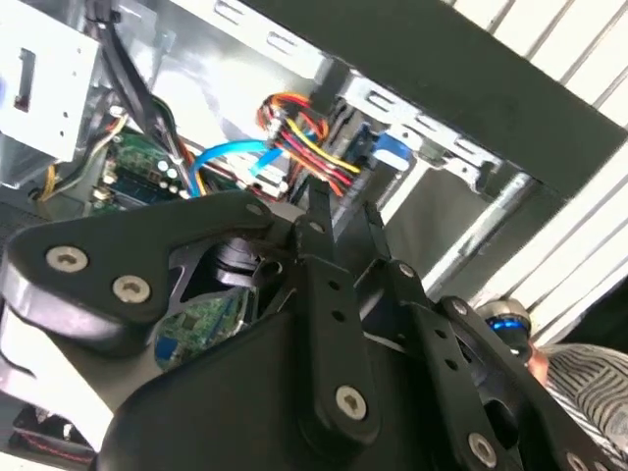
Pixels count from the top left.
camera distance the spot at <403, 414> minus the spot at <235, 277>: -3 cm.
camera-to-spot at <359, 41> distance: 15 cm.
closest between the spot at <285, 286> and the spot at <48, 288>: The spot at <48, 288>.
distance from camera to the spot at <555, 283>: 43 cm.
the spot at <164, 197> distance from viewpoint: 35 cm.
